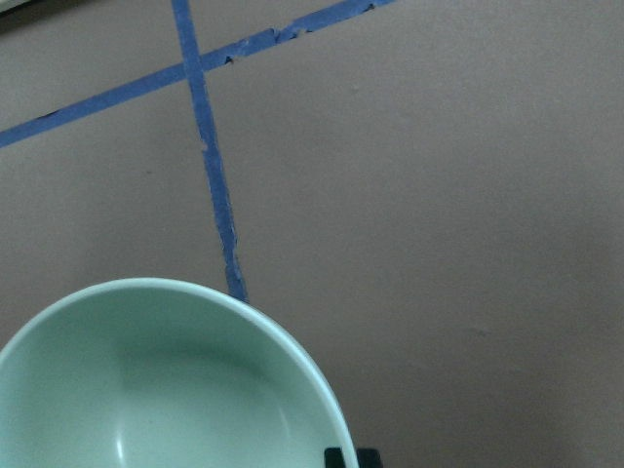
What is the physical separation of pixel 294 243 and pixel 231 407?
0.260ft

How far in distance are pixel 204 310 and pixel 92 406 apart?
63 mm

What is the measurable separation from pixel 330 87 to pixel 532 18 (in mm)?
96

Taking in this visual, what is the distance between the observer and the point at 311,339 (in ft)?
0.705

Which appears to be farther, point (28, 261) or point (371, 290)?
point (28, 261)

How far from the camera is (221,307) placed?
17.8 cm

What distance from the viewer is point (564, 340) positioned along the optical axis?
0.188 metres

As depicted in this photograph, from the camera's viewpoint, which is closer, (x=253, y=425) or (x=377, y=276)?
(x=253, y=425)

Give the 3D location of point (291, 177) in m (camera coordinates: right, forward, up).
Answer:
(-0.011, 0.225, 0.027)

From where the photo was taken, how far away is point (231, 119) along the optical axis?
23.5 centimetres

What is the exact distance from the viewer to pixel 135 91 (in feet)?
0.825

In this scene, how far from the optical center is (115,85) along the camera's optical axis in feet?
0.836

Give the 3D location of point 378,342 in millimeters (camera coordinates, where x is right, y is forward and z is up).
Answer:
(30, 207, -51)

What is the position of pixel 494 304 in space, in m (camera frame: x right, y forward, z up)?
(0.079, 0.196, -0.031)

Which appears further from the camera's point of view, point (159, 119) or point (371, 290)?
point (159, 119)

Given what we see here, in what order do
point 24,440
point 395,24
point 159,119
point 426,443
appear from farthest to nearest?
point 159,119 > point 395,24 > point 426,443 > point 24,440

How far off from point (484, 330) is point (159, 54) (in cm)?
22.0

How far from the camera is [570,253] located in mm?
191

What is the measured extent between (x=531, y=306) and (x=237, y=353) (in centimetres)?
12.6

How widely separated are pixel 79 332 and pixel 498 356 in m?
0.173

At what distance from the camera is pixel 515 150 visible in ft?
0.655

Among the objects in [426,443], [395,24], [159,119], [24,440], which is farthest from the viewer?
[159,119]

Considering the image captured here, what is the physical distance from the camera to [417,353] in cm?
20.3
